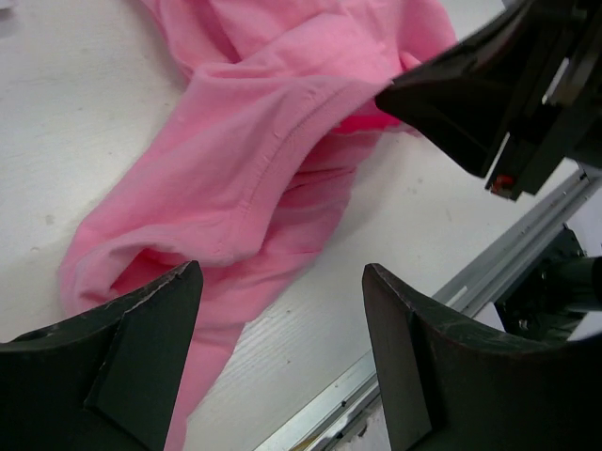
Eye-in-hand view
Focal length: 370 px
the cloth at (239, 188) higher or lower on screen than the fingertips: higher
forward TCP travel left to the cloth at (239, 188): 0.087 m
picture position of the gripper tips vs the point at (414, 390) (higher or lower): higher
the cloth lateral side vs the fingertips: left
